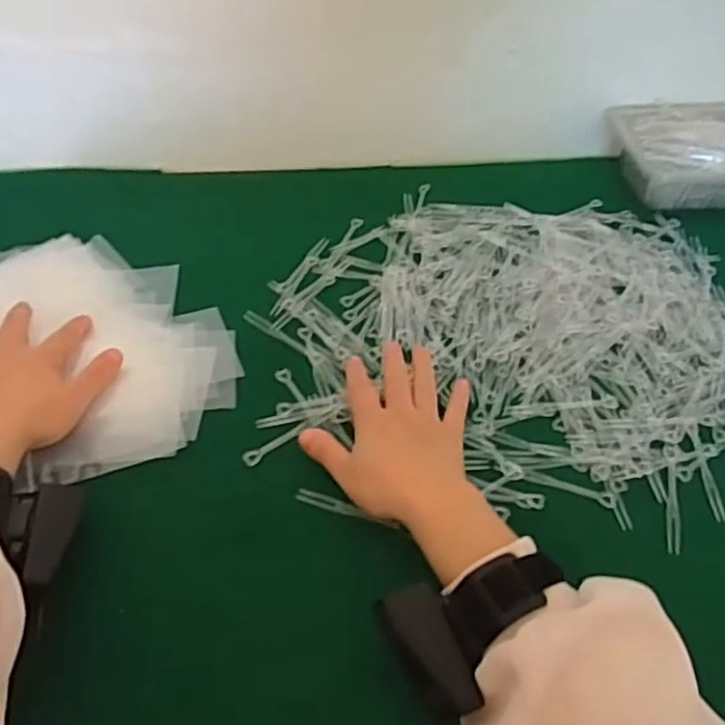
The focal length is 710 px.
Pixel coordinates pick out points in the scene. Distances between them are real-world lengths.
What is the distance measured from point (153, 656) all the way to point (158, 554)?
6.9 centimetres

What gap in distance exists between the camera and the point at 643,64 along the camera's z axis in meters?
0.761

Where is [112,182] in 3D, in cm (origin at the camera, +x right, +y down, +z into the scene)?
(-25.0, -17.8, 72.8)

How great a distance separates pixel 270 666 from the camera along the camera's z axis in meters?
0.490

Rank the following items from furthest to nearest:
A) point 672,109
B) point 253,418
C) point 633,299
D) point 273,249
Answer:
point 672,109
point 273,249
point 633,299
point 253,418

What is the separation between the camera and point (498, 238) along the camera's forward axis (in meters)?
0.679

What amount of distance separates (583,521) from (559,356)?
0.147 metres

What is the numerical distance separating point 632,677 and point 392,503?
0.169 metres

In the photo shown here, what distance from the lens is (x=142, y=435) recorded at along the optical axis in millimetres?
511

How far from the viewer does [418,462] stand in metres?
0.467

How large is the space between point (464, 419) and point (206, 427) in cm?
18.8

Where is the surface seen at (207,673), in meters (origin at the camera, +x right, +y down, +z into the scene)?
(-0.108, 0.218, 0.486)

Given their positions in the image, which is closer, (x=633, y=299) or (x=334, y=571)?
(x=334, y=571)

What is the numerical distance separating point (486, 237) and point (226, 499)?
349 mm

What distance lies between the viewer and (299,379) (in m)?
0.562

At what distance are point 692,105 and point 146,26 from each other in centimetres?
59.6

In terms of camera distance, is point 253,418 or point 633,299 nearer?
point 253,418

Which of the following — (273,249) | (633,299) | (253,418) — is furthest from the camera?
(273,249)

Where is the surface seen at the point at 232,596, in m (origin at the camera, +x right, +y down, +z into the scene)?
(-0.093, 0.168, 0.502)

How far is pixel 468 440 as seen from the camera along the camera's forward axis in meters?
0.521

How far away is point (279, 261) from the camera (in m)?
0.671

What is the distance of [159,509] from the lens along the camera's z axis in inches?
19.70

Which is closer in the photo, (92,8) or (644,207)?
(644,207)
